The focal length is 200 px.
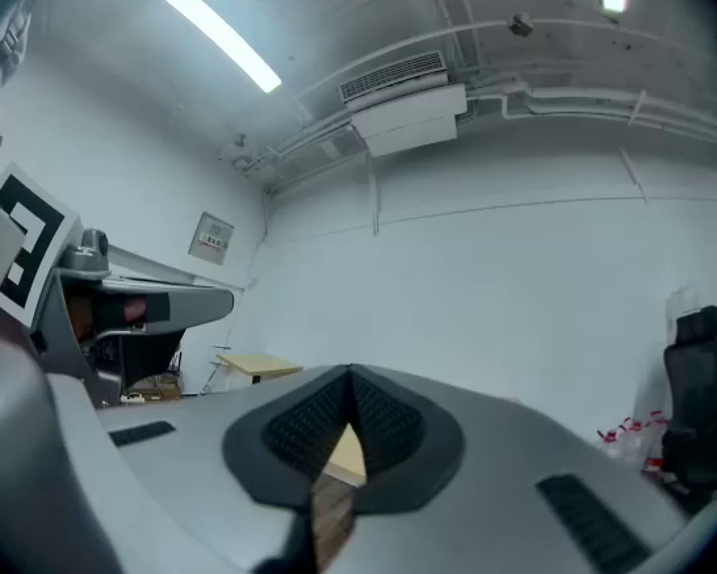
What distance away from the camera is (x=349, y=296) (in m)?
1.61

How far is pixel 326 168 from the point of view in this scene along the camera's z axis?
2.03 meters

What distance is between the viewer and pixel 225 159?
1.81 metres

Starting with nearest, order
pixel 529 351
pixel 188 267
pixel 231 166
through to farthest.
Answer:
1. pixel 529 351
2. pixel 188 267
3. pixel 231 166

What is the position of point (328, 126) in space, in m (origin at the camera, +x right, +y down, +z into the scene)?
(-0.270, -1.504, 1.516)

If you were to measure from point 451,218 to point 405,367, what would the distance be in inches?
43.71

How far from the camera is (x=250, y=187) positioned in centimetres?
216.6

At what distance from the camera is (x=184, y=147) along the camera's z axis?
1.38 metres

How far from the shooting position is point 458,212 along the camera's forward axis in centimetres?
133.3

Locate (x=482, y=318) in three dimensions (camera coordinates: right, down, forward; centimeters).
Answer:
(77.5, 20.7, 113.6)

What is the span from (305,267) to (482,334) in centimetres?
160.2

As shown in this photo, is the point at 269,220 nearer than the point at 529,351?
No

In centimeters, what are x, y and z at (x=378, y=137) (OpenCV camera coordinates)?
(18.1, -124.5, 139.2)

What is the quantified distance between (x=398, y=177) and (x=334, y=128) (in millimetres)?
781

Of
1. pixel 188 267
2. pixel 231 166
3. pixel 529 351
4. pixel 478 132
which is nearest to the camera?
pixel 529 351

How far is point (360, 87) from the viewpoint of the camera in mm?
1045

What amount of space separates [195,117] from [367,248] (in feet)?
7.52

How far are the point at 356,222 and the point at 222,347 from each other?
1.99 meters

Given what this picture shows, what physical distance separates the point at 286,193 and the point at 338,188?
0.88 metres

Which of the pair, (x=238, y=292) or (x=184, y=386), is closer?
(x=184, y=386)

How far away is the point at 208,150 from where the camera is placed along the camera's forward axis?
161.5 cm

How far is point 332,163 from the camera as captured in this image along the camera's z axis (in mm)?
1914

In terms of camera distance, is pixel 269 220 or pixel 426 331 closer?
pixel 426 331
